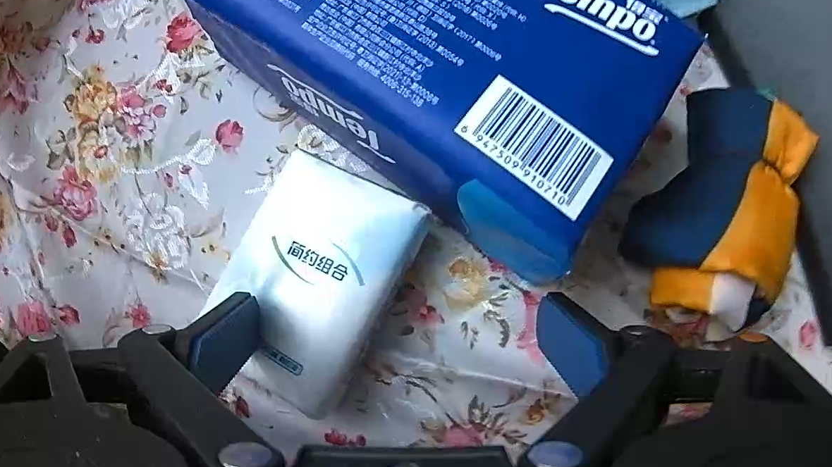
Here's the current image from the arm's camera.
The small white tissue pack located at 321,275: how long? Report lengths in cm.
I'd guess 6.9 cm.

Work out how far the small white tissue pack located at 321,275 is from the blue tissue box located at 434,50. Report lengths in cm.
It comes to 7.0 cm.

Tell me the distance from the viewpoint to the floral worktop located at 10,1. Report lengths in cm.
Maybe 20.8 cm.

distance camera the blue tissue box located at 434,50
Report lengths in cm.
Maybe 14.2 cm.

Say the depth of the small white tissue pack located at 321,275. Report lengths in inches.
Estimated at 5.7 in.

